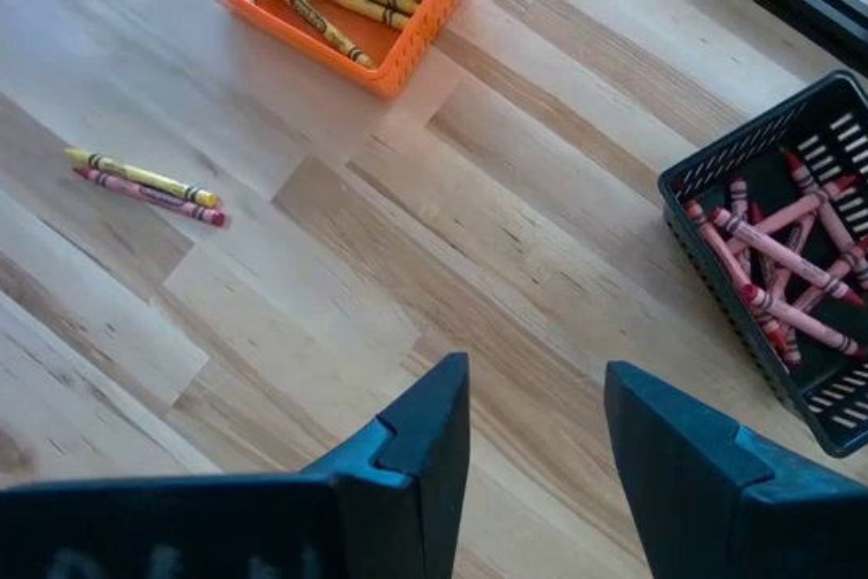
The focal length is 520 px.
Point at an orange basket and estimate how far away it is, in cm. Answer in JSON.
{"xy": [397, 66], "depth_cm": 27.6}
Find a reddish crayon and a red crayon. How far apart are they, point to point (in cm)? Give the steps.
Reddish crayon: pixel (722, 217), depth ≈ 27.5 cm
Red crayon: pixel (114, 184), depth ≈ 30.0 cm
Difference in the image plane ≈ 34.3 cm
Depth difference = 30.0 − 27.5 = 2.5 cm
Straight-line distance = √(difference in the image plane² + depth difference²) = √(34.3² + 2.5²) = 34.4 cm
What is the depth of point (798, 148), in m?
0.294
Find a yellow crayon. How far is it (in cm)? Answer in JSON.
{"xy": [85, 160], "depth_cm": 30.1}
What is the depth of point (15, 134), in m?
0.306
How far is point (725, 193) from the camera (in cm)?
29.7
